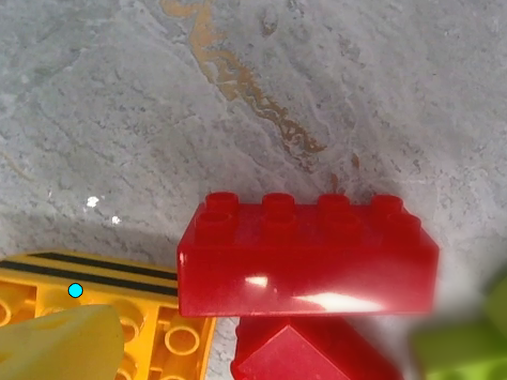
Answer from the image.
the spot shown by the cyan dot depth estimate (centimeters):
11.0
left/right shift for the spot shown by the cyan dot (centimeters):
6.5 left
